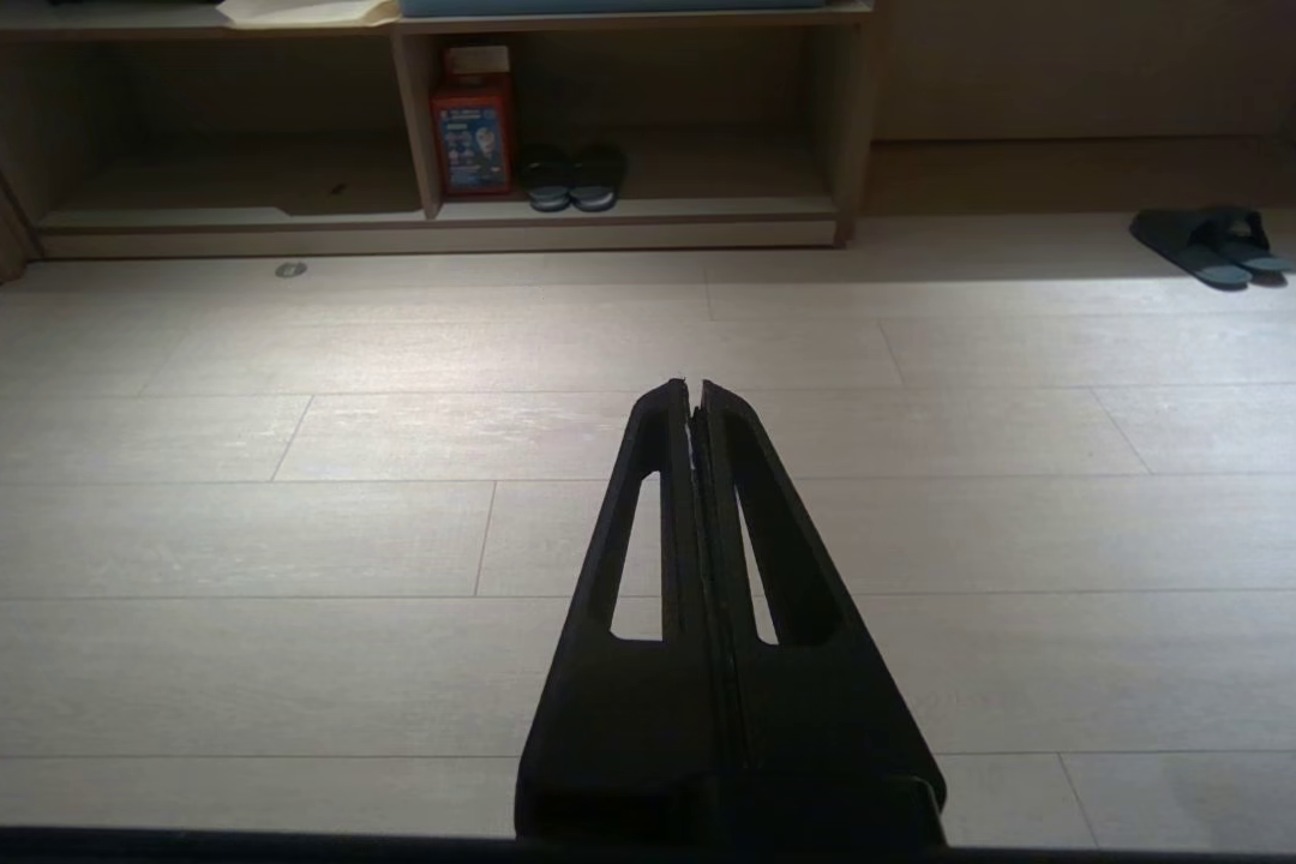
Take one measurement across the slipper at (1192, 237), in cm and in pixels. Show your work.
Physical span ≈ 21.9 cm
Endpoints: (1148, 210), (1249, 272)
Span in pixels = √((1249 - 1148)² + (272 - 210)²) = 119 px
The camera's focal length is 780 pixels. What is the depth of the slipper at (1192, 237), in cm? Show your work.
Depth = focal length · physical span / span in pixels = 780 · 21.9 / 119 = 143.5 cm
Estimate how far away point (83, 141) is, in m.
1.665
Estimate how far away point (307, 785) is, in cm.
76.3
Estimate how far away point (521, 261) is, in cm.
153.5
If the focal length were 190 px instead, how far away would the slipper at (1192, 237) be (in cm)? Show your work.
Depth = focal length · physical span / span in pixels = 190 · 21.9 / 119 = 35.0 cm
